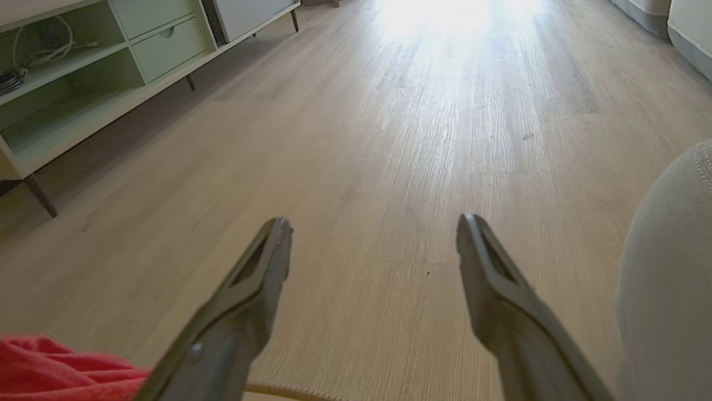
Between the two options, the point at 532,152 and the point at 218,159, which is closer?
the point at 532,152

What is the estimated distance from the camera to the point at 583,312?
64.2 cm

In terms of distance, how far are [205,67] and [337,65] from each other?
0.848m

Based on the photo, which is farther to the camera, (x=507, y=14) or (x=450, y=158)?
(x=507, y=14)

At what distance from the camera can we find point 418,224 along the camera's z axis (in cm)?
88.6

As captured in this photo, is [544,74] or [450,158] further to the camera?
[544,74]

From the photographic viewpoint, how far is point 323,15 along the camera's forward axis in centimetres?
288.4

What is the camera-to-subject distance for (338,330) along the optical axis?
0.712 meters

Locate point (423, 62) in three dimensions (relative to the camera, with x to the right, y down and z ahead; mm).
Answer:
(285, -577, 1696)

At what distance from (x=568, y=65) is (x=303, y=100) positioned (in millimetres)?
976

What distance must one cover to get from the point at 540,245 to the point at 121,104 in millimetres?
1331

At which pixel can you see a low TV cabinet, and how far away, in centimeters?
(68,68), 120.9 centimeters

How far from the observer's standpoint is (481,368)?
0.608m

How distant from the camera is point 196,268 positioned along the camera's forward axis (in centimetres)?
91.4

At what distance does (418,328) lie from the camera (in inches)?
26.90

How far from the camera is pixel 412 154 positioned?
1117mm

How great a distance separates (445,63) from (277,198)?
966mm

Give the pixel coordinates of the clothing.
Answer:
[42, 388]

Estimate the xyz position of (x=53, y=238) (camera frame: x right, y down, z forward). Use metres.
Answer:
(-0.799, 0.099, 1.128)
